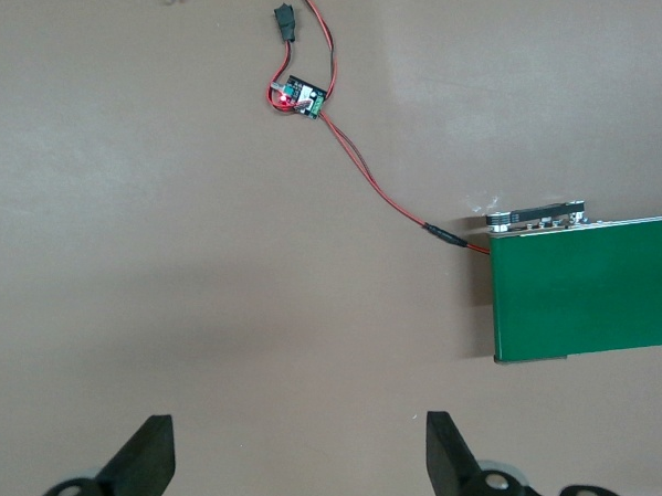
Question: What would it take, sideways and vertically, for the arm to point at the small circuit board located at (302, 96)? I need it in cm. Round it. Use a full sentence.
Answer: To line the gripper up with the small circuit board located at (302, 96), it should move 2 cm to the left and 23 cm up.

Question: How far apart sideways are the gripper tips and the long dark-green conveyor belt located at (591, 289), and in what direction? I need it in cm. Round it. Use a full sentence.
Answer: The lateral shift required before the jaws line up with the long dark-green conveyor belt located at (591, 289) is 31 cm to the right.

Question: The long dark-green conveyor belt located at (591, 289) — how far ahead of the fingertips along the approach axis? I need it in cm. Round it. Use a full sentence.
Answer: Along where the gripper points, the separation between its tips and the long dark-green conveyor belt located at (591, 289) is 32 cm.

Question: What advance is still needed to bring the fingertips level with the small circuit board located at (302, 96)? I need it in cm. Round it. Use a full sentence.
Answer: For the fingertips to be even with the small circuit board located at (302, 96), the arm must advance 36 cm.

